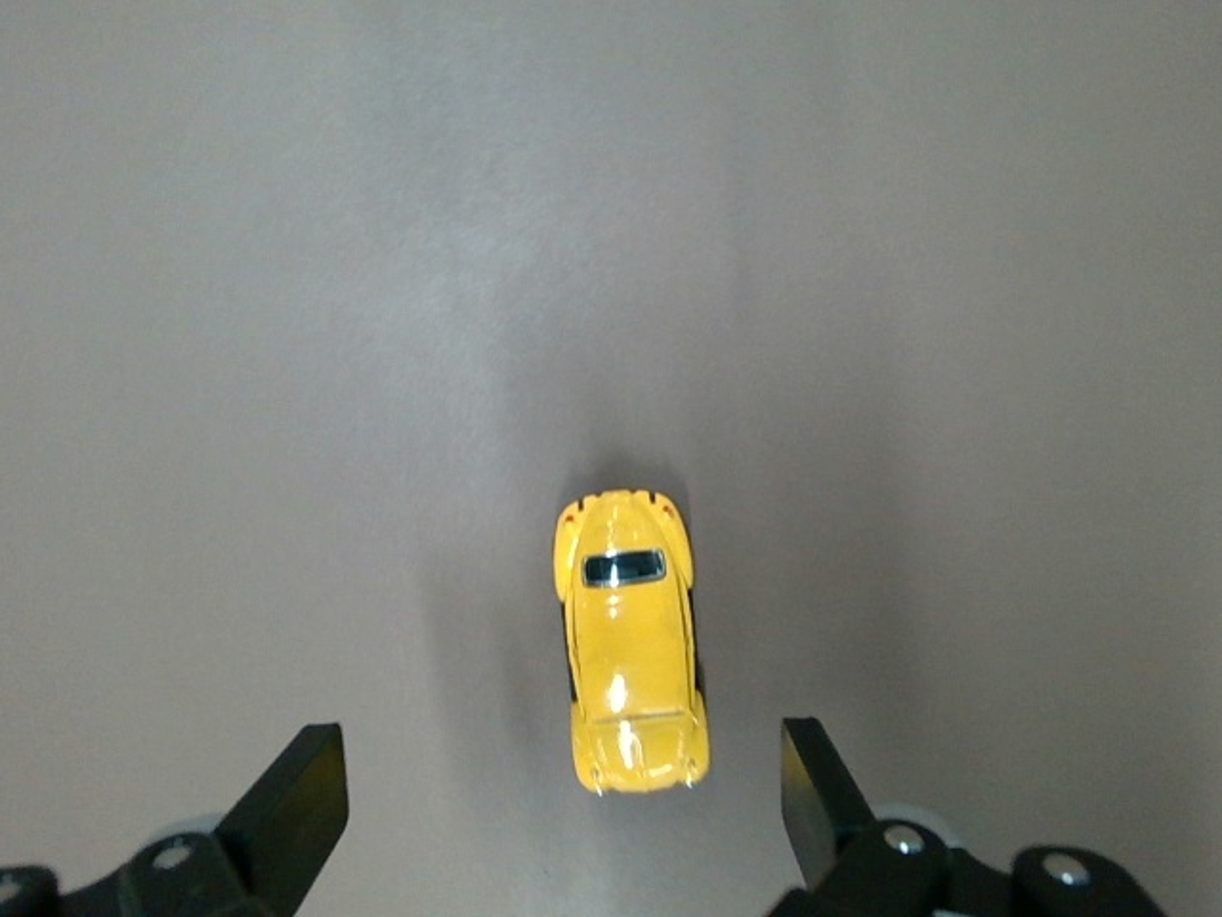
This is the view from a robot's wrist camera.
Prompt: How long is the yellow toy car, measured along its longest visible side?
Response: 0.102 m.

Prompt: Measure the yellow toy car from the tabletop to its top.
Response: 0.036 m.

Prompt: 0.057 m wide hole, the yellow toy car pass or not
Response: Yes.

